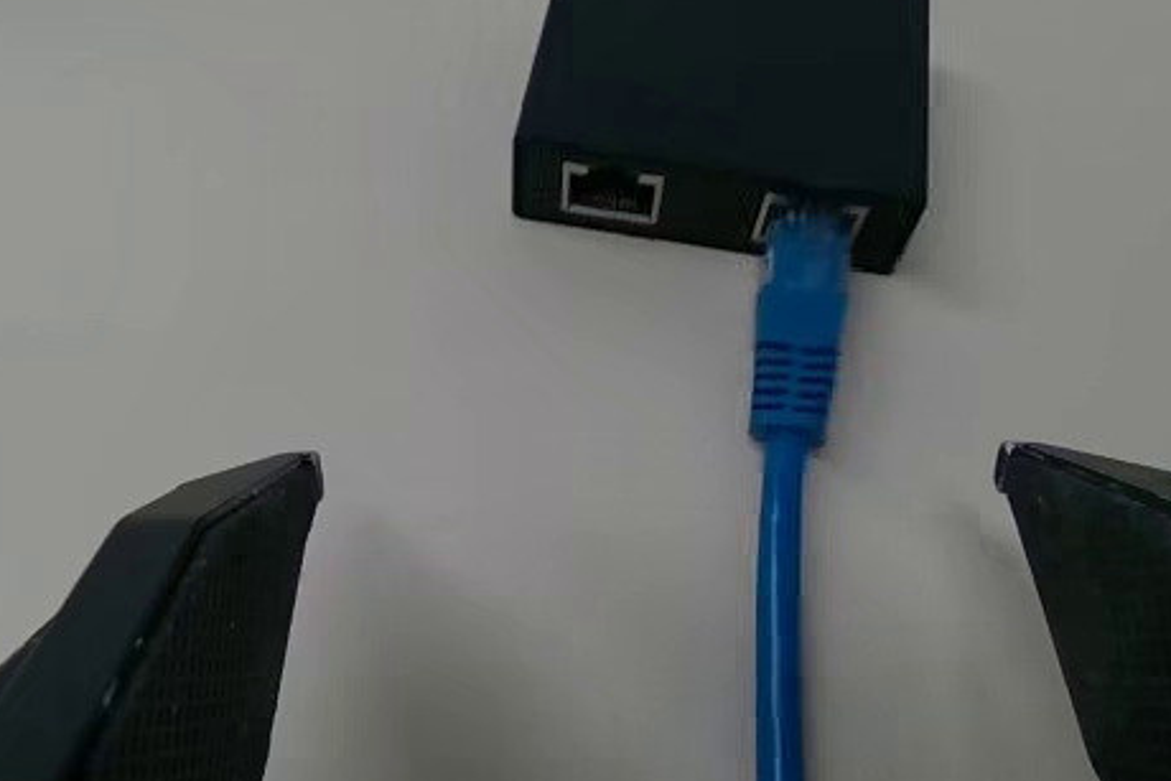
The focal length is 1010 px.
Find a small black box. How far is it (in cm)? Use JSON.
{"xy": [721, 85], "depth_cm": 13.7}
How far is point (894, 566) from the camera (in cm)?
12.2
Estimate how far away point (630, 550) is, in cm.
12.2
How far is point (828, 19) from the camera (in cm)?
14.3
